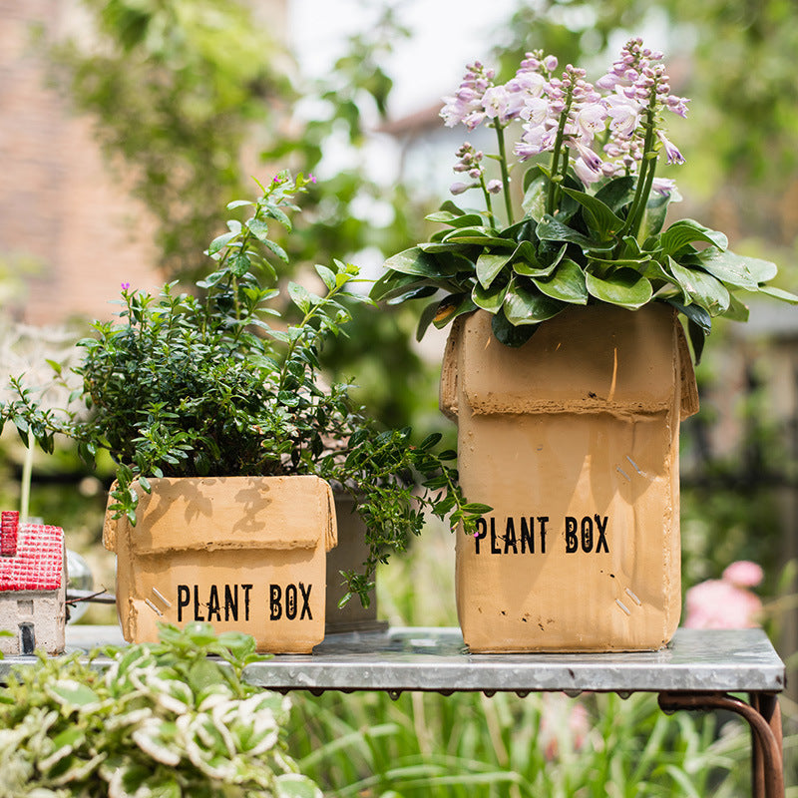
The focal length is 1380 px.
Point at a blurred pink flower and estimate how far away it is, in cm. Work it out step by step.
Location: (725, 599)
Opposite edges: (684, 624), (762, 575)
Size in the image = √((762 - 684)² + (624 - 575)²) = 92 px
Real size ≈ 9.5 cm
Distance = focal length · real size / size in the image = 1380 · 9.5 / 92 = 142.5 cm
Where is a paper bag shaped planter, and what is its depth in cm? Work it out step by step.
Location: (570, 479)
Opposite edges: (564, 649), (576, 308)
Size in the image = √((576 - 564)² + (649 - 308)²) = 341 px
Real size ≈ 19.7 cm
Distance = focal length · real size / size in the image = 1380 · 19.7 / 341 = 79.7 cm
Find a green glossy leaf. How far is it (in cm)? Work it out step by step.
Location: (479, 238)
Opposite edges: (445, 235), (515, 244)
Size in the image = √((515 - 445)² + (244 - 235)²) = 71 px
Real size ≈ 4.0 cm
Distance = focal length · real size / size in the image = 1380 · 4.0 / 71 = 77.7 cm
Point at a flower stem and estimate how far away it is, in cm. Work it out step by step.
Location: (504, 173)
Opposite edges: (497, 123), (510, 223)
Size in the image = √((510 - 497)² + (223 - 123)²) = 101 px
Real size ≈ 6.2 cm
Distance = focal length · real size / size in the image = 1380 · 6.2 / 101 = 84.7 cm
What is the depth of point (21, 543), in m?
0.80
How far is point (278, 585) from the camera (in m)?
0.79
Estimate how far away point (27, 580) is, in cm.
78.9
